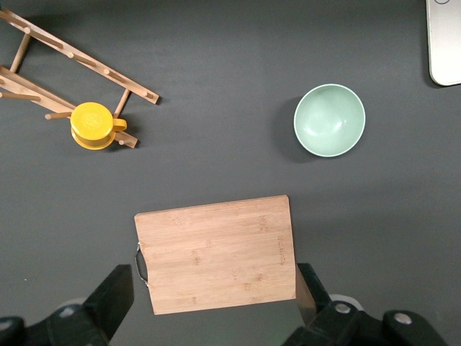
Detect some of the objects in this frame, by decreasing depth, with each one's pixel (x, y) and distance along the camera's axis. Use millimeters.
wooden cutting board: [241, 252]; 608 mm
light green bowl: [329, 120]; 564 mm
wooden mug rack: [19, 88]; 504 mm
yellow mug: [94, 127]; 473 mm

